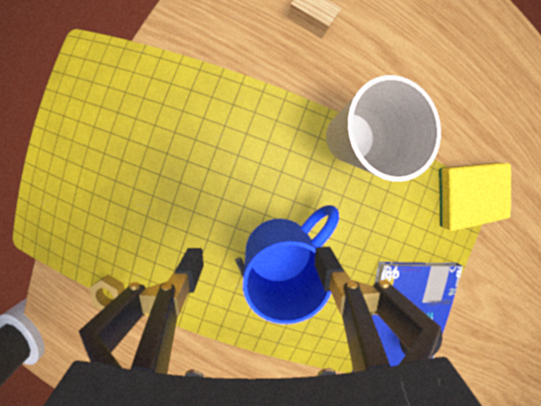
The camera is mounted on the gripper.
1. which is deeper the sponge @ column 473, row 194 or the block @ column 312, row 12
The sponge is more distant.
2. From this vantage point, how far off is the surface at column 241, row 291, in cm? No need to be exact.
Looks like 33 cm.
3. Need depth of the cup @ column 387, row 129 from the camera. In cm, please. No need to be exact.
About 28 cm from the camera.
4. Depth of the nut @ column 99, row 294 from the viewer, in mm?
Roughly 311 mm from the viewpoint.
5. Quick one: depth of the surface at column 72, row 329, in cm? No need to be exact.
Looks like 33 cm.
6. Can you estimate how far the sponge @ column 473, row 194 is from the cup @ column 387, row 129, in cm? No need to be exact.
My estimate is 15 cm.
